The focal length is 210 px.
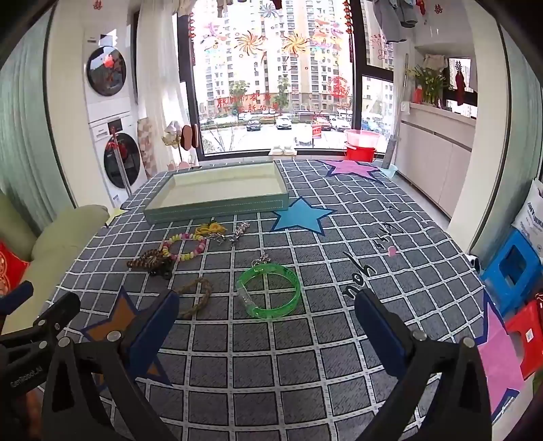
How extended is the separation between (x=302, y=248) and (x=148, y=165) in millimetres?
2045

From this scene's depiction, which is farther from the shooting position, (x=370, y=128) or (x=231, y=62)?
(x=370, y=128)

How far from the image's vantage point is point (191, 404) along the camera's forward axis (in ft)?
0.435

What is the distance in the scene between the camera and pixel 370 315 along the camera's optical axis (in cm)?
8.4

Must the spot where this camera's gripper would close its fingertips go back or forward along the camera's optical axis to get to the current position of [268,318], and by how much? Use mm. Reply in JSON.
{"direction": "forward", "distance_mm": 81}

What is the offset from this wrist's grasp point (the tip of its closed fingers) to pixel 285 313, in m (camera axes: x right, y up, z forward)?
(0.021, -0.052, 0.084)

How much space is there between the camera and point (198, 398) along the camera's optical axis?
0.455 ft

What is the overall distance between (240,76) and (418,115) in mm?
1784

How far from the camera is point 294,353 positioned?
0.581 feet

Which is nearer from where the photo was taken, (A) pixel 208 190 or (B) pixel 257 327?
(B) pixel 257 327

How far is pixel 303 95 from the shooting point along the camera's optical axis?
1.794 metres

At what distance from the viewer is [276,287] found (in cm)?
24.7

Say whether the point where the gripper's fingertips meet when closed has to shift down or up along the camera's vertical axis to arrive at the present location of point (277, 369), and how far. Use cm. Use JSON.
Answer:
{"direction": "down", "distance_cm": 9.2}

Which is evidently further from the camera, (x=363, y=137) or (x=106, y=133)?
(x=363, y=137)

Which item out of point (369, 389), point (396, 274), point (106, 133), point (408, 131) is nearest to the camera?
point (369, 389)

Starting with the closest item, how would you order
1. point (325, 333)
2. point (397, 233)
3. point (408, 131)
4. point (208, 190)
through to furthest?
1. point (325, 333)
2. point (397, 233)
3. point (208, 190)
4. point (408, 131)

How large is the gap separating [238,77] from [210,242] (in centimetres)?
209.3

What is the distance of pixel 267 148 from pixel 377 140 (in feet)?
3.802

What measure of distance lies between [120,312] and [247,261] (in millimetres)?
194

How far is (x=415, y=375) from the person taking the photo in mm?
40

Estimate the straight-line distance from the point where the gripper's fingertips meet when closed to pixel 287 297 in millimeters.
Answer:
115

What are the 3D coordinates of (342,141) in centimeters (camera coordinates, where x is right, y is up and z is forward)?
(84.7, 99.6, 205.4)

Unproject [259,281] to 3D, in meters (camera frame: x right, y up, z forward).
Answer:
(-0.008, -0.062, 0.256)

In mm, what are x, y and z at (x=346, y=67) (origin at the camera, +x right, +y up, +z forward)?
(837, 1710, 1545)

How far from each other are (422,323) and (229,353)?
8.68 inches

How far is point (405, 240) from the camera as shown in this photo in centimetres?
29.7

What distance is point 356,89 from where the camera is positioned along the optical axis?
1.653m
